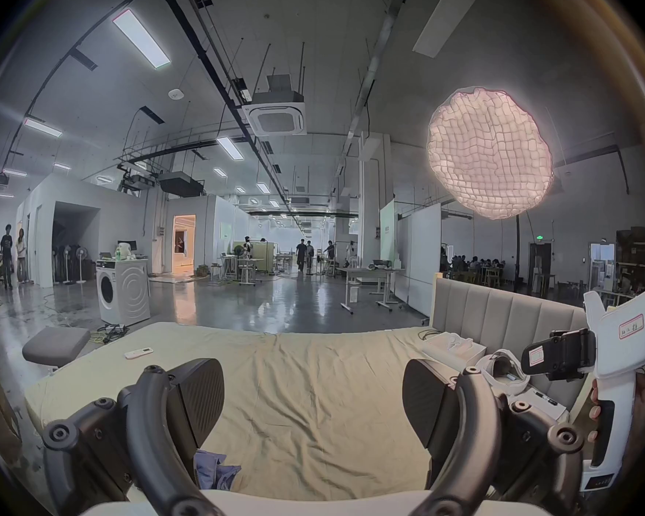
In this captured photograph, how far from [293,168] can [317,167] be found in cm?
94.1

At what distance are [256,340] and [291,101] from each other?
129.30 inches

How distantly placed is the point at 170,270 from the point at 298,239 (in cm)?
489.2

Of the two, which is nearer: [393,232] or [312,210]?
[393,232]

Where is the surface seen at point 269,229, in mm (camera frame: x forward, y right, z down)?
(7415, -1917, -1062)

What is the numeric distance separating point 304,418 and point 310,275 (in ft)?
21.650

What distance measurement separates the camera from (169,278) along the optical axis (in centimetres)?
545.6

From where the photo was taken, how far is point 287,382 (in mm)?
695

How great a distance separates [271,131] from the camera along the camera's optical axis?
3413mm

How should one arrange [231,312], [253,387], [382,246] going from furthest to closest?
[382,246] > [231,312] > [253,387]

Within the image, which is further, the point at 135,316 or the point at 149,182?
the point at 149,182

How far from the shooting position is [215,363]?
105 millimetres

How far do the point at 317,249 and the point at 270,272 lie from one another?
181.7 centimetres

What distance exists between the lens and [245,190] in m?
7.461

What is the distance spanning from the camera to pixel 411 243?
3.759 m

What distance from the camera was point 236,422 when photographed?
0.443 m

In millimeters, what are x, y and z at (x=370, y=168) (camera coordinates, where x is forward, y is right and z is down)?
(6356, 1564, -2951)

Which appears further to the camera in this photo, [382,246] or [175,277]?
[175,277]

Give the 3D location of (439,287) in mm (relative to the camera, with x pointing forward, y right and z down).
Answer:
(1255, 787, 194)

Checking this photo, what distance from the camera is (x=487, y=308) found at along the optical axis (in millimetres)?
807

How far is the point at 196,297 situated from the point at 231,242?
370.2cm

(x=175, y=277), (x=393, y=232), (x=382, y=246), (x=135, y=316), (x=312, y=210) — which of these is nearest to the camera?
(x=135, y=316)

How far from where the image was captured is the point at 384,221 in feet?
15.615
